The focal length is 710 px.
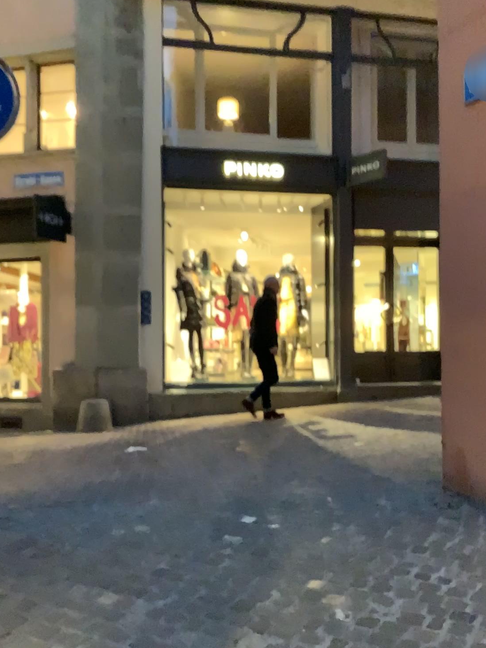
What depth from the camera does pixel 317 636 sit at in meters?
2.63

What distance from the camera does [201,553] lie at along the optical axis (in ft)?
11.5

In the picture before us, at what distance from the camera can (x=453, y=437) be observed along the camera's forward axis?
4.40 metres

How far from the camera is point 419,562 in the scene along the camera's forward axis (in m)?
3.28

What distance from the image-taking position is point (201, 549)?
3.56 metres

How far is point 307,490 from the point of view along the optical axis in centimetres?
468

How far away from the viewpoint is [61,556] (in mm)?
3531

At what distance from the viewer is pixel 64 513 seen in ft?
13.8

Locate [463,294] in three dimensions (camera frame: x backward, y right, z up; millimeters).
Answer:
(-4304, 1330, 181)

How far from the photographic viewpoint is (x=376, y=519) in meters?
4.00
